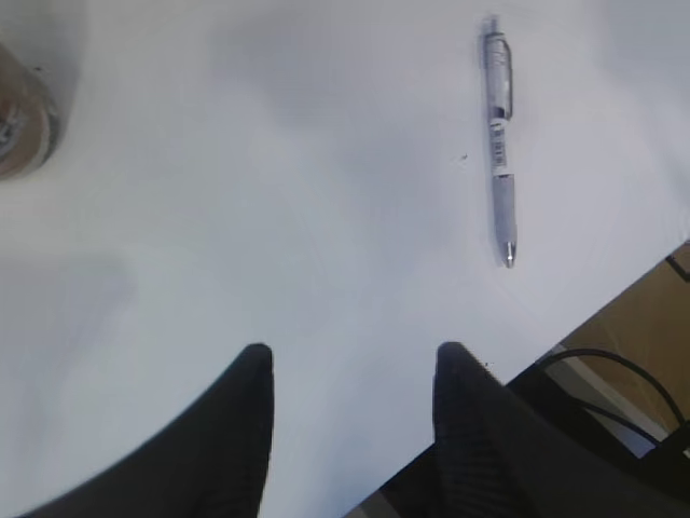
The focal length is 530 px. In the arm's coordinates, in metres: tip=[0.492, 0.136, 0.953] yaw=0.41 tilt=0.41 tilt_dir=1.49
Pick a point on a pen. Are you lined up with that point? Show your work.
Pen: at (497, 51)
Going straight down, the gripper lands at: (286, 295)
Error right in the image ≈ 0.123 m
Error up in the image ≈ 0.143 m
Image right, in the arm's axes = (cos(yaw), sin(yaw)) = (cos(0.41), sin(0.41)) = (0.917, 0.399)
Image up, in the arm's axes = (-sin(yaw), cos(yaw)) = (-0.399, 0.917)
Move = error right × image right + error up × image up = 0.123 × (0.917, 0.399) + 0.143 × (-0.399, 0.917) = (0.056, 0.180) m
New position = tip + move = (0.492, 0.136) + (0.056, 0.180) = (0.548, 0.316) m
Length of the move = √(0.056² + 0.180²) = 0.189 m
Lined up (within 0.02 m)? 0.189 ≥ 0.02, so no
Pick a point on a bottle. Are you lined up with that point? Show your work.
Bottle: at (29, 121)
Going straight down, the gripper lands at: (286, 295)
Error right in the image ≈ -0.112 m
Error up in the image ≈ 0.081 m
Image right, in the arm's axes = (cos(yaw), sin(yaw)) = (cos(0.41), sin(0.41)) = (0.917, 0.399)
Image up, in the arm's axes = (-sin(yaw), cos(yaw)) = (-0.399, 0.917)
Move = error right × image right + error up × image up = -0.112 × (0.917, 0.399) + 0.081 × (-0.399, 0.917) = (-0.135, 0.030) m
New position = tip + move = (0.492, 0.136) + (-0.135, 0.030) = (0.357, 0.166) m
Length of the move = √((-0.135)² + 0.030²) = 0.138 m
Lined up (within 0.02 m)? 0.138 ≥ 0.02, so no
